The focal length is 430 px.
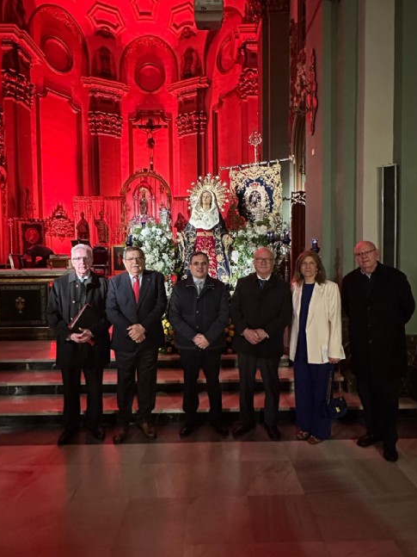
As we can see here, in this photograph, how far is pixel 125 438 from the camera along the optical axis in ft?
14.3

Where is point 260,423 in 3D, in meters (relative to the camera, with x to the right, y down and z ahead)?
(0.57, 1.61, 4.77)

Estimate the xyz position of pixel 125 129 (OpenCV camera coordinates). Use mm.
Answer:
(-4093, -7383, 21097)

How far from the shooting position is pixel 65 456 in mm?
4021

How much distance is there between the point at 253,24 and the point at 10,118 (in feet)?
31.0

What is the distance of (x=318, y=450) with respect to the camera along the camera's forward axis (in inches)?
159

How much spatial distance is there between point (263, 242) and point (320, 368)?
3221 millimetres

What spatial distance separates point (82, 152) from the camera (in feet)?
65.3

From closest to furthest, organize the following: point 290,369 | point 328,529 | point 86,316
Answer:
point 328,529 < point 86,316 < point 290,369

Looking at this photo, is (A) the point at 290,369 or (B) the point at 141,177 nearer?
(A) the point at 290,369

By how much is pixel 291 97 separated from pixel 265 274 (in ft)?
21.0

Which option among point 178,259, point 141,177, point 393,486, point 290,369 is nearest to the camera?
point 393,486

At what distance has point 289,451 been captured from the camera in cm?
404

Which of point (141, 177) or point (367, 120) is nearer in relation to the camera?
point (367, 120)

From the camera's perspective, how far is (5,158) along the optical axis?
1526cm

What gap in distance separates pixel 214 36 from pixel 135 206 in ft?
28.8

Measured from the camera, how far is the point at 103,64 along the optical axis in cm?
2019

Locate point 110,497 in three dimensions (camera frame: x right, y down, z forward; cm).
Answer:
(-75, 167, 331)

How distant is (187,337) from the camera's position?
14.0 feet

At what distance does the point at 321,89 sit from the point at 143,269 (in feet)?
12.9

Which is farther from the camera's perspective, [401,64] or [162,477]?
[401,64]

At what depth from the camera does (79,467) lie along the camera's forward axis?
12.5 feet

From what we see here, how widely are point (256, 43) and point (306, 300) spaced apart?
565 inches
